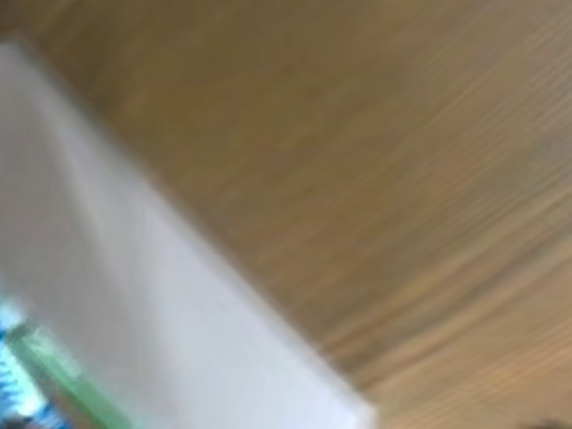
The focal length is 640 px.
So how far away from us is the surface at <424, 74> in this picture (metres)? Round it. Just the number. 0.20
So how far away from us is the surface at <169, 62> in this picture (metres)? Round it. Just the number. 0.21
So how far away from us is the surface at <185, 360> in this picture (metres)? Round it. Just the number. 0.18
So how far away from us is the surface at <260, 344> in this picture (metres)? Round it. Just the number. 0.22
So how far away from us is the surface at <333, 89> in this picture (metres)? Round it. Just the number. 0.21
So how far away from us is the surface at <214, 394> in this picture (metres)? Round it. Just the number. 0.18
